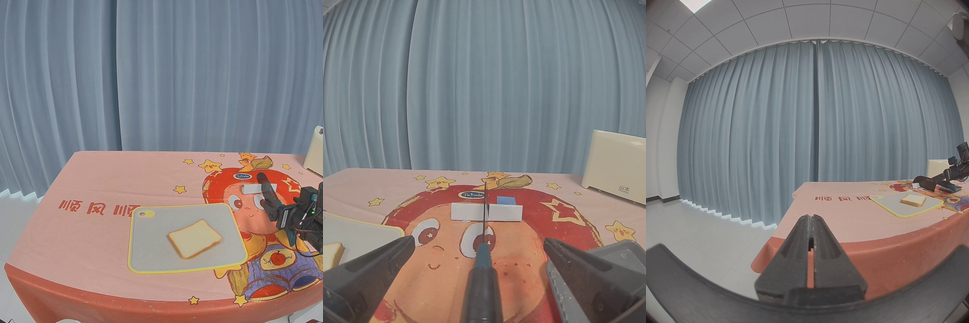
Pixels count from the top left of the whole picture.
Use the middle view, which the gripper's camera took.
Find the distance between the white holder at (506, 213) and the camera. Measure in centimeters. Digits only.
21.0
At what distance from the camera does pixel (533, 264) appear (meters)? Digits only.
0.130
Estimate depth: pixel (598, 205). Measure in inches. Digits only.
9.5
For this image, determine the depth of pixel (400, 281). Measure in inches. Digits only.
3.9
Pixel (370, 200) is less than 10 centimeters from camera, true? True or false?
false
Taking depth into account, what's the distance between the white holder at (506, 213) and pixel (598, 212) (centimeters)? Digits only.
19.5
